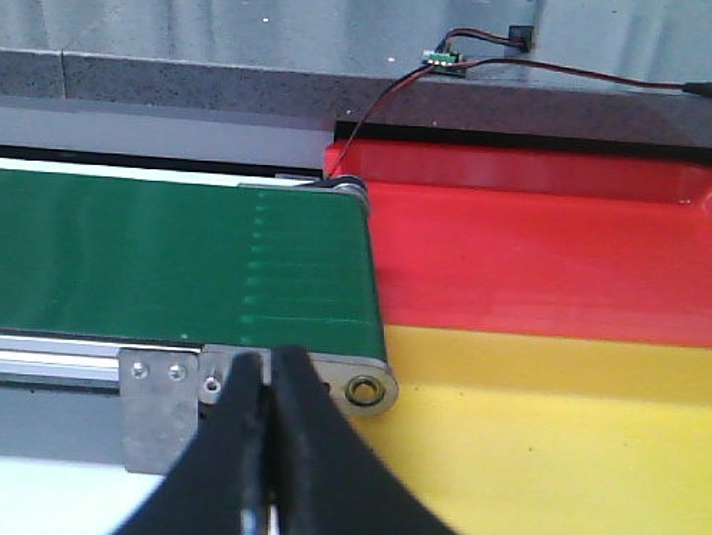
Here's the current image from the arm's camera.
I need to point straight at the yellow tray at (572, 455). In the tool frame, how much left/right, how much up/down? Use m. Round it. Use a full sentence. In the gripper's own frame, pointing the fingers straight at the yellow tray at (572, 455) calls for a shift of 0.14 metres right and 0.15 metres down.
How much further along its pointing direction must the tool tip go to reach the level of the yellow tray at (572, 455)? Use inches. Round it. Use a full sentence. In the pointing direction, the distance still to close between the jaws and the yellow tray at (572, 455) is 7 inches.
